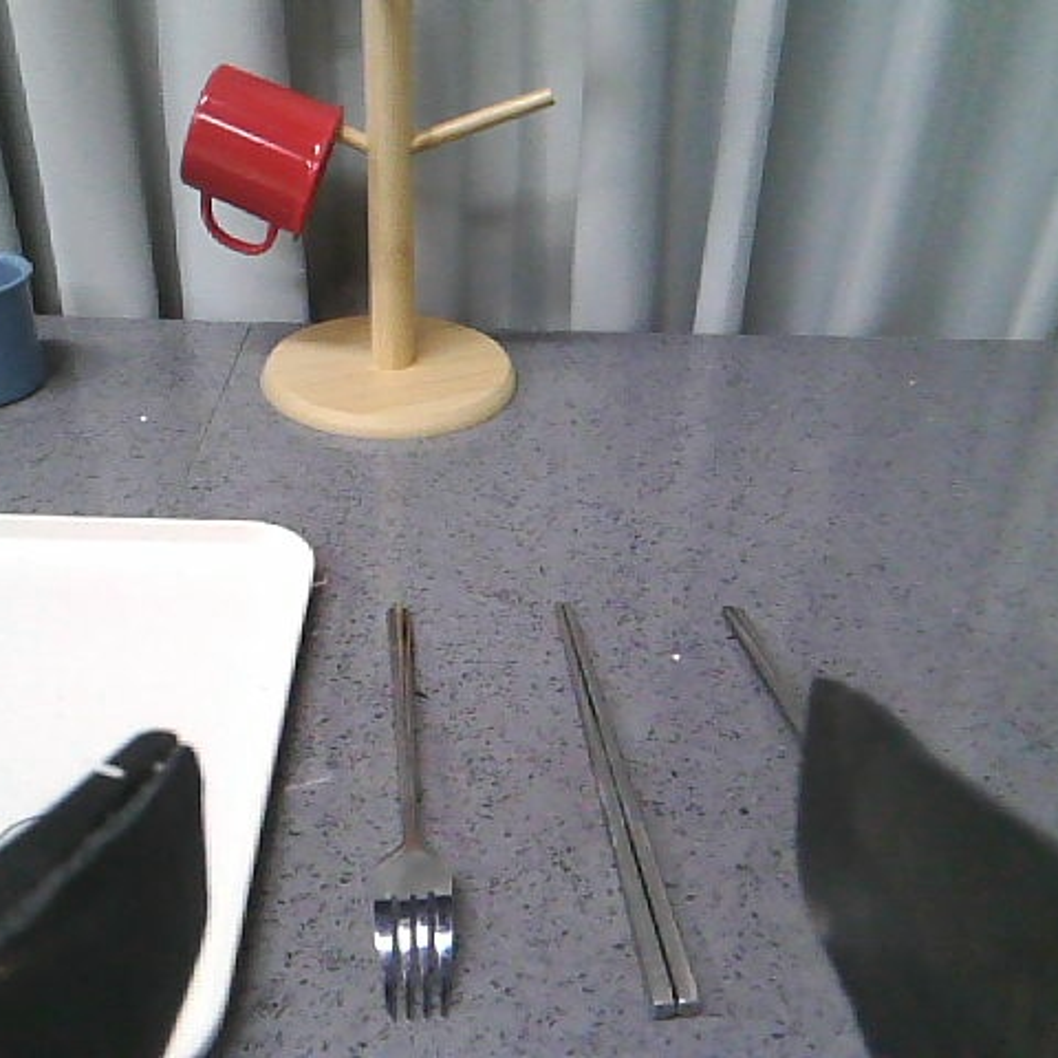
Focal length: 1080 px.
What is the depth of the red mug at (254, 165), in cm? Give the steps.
Actual span ≈ 6.8 cm
Endpoints: (186, 140), (316, 188)
Span in pixels = √((316 - 186)² + (188 - 140)²) = 139 px
Distance from the camera = focal length · actual span / span in pixels = 1080 · 6.8 / 139 = 52.8 cm
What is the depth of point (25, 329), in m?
0.602
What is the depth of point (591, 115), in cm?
65.1
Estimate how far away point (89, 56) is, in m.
0.644
